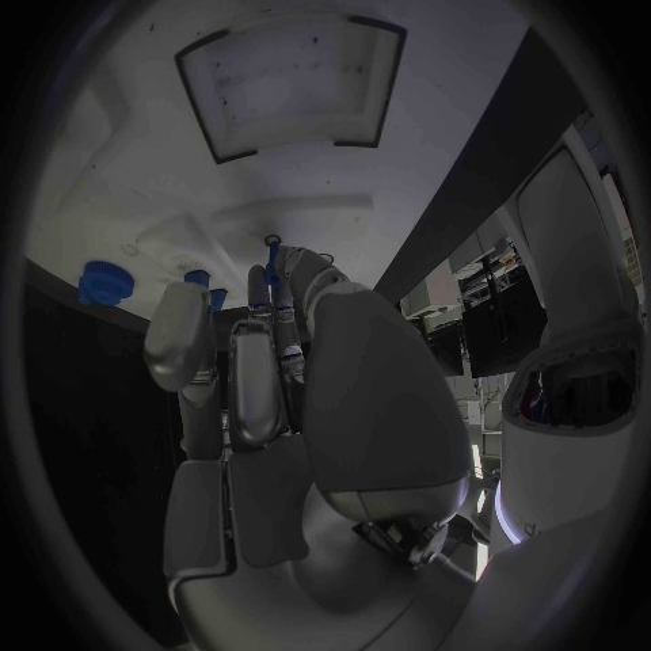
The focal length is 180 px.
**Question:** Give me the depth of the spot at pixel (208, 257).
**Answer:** 13.4 cm

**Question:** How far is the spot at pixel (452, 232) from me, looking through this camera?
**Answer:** 15.1 cm

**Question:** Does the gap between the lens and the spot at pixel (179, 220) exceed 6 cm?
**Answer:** yes

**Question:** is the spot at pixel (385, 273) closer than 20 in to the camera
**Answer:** yes

